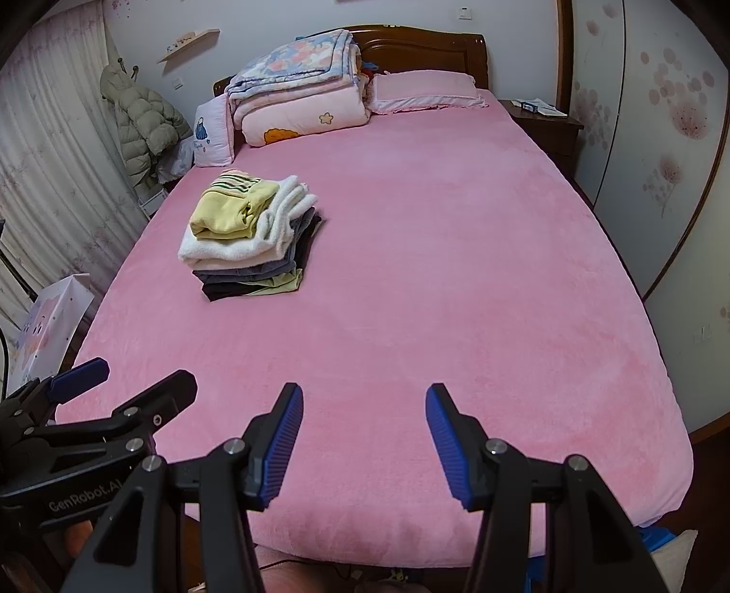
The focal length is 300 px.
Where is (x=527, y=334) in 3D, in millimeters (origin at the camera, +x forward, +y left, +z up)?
(465, -292, -64)

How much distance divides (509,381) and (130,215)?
8.052 feet

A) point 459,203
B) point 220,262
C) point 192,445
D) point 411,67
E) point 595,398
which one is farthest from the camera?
point 411,67

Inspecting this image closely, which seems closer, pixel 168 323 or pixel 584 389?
pixel 584 389

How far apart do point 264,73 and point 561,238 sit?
138.8 centimetres

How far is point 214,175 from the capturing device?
121.0cm

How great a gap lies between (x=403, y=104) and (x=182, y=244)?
1.28m

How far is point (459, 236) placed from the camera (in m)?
0.65

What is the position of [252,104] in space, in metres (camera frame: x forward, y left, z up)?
(1.126, 0.543, 0.942)

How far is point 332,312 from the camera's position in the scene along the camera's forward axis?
0.57m

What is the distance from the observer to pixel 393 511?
0.32 metres

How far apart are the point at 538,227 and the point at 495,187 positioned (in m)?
0.20

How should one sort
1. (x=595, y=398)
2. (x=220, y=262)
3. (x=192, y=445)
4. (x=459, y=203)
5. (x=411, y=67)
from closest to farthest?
(x=595, y=398) → (x=192, y=445) → (x=220, y=262) → (x=459, y=203) → (x=411, y=67)

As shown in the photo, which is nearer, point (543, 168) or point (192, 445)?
point (192, 445)

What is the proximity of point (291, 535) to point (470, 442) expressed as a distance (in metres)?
0.41

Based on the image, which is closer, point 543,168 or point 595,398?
point 595,398

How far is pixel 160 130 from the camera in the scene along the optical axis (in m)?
1.31

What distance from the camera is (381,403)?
43.7 centimetres

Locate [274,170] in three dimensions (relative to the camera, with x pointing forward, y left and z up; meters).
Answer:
(1.067, 0.362, 0.511)

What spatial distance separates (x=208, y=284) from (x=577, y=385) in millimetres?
817

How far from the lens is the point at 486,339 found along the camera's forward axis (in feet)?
1.56

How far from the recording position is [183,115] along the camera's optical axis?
5.247 ft

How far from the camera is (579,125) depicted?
117.0 cm
